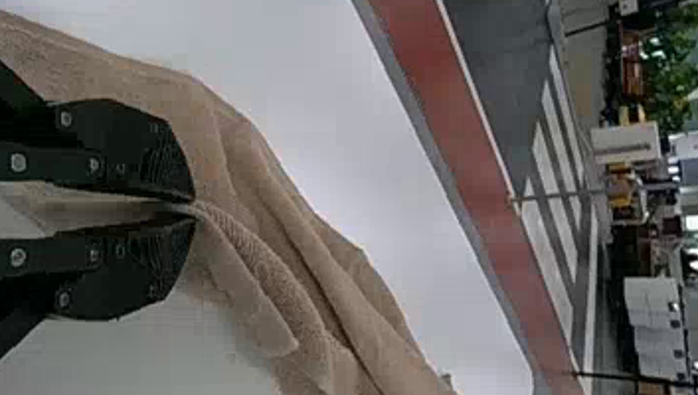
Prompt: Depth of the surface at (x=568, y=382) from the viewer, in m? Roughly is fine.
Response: 4.9 metres

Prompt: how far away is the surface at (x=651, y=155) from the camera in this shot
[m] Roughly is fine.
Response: 6.8 metres

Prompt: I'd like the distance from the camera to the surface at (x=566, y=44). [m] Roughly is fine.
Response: 6.7 metres

